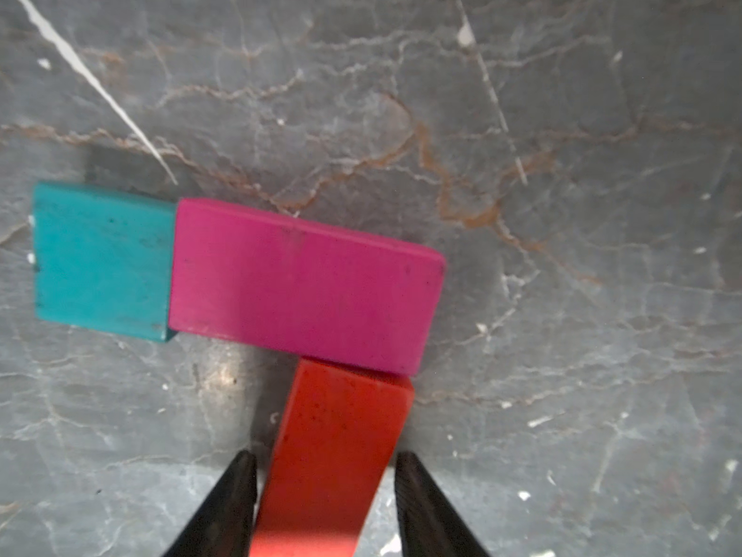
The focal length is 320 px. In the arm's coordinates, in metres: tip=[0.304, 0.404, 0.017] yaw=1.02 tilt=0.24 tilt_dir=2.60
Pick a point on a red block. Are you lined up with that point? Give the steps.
Red block: pixel (335, 456)
Where the gripper would land: (334, 465)
Offset right in the image ≈ 0.000 m
Offset up in the image ≈ 0.012 m
Image right, in the arm's axes = (cos(yaw), sin(yaw)) = (cos(1.02), sin(1.02)) = (0.523, 0.852)
Image up, in the arm's axes = (-sin(yaw), cos(yaw)) = (-0.852, 0.523)
Move = offset right * image right + offset up * image up = 0.000 * (0.523, 0.852) + 0.012 * (-0.852, 0.523) = (-0.010, 0.006) m
Target = tip + move = (0.304, 0.404) + (-0.010, 0.006) = (0.294, 0.410) m
Length of the move = sqrt((-0.010)^2 + 0.006^2) = 0.012 m
Lined up (within 0.02 m)? 0.012 < 0.02, so yes
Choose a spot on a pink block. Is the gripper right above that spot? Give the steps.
Pink block: pixel (305, 280)
Where the gripper would land: (334, 465)
Offset right in the image ≈ -0.007 m
Offset up in the image ≈ 0.055 m
Image right, in the arm's axes = (cos(yaw), sin(yaw)) = (cos(1.02), sin(1.02)) = (0.523, 0.852)
Image up, in the arm's axes = (-sin(yaw), cos(yaw)) = (-0.852, 0.523)
Move = offset right * image right + offset up * image up = -0.007 * (0.523, 0.852) + 0.055 * (-0.852, 0.523) = (-0.051, 0.023) m
Target = tip + move = (0.304, 0.404) + (-0.051, 0.023) = (0.253, 0.427) m
Length of the move = sqrt((-0.051)^2 + 0.023^2) = 0.056 m
Lined up (within 0.02 m)? 0.056 >= 0.02, so no
